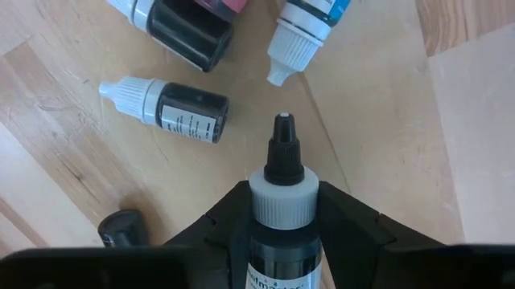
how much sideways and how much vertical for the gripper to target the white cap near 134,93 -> Left: 2.2 inches / up: 1.6 inches
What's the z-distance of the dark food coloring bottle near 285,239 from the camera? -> 3.8 inches
